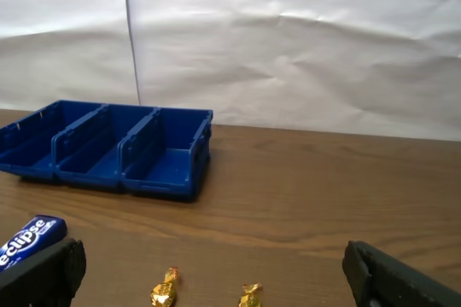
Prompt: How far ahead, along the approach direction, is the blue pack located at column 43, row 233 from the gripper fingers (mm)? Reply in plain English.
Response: Projected onto the approach axis, the distance from the fingertips to the blue pack located at column 43, row 233 comes to 147 mm.

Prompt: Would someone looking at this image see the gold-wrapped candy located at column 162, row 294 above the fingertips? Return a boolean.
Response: False.

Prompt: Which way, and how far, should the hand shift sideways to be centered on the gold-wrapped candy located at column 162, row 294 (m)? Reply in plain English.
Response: To line the gripper up with the gold-wrapped candy located at column 162, row 294, it needs to move 0.053 m to the left.

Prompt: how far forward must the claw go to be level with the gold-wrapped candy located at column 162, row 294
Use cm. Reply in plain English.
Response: The gold-wrapped candy located at column 162, row 294 lies ahead of the gripper tips, along the gripper axis, by 9.3 cm.

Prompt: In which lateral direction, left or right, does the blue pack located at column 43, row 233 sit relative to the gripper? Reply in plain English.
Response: In this image, the blue pack located at column 43, row 233 sits on the gripper's left.

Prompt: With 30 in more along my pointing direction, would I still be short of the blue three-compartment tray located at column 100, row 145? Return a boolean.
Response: False

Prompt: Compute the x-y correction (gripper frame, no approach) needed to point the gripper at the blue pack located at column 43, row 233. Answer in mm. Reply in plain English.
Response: The sideways and vertical offset from the gripper's axis to the blue pack located at column 43, row 233 is 190 mm to the left and 141 mm down.

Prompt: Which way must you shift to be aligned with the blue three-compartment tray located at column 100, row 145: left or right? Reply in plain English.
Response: Horizontally, the blue three-compartment tray located at column 100, row 145 is offset from the gripper to the left.

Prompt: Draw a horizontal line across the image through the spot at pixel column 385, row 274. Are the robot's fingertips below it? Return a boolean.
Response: False.

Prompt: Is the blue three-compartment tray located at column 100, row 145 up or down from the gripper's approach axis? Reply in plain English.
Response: In the end effector's frame, pointing straight at the blue three-compartment tray located at column 100, row 145 requires the gripper to move down.

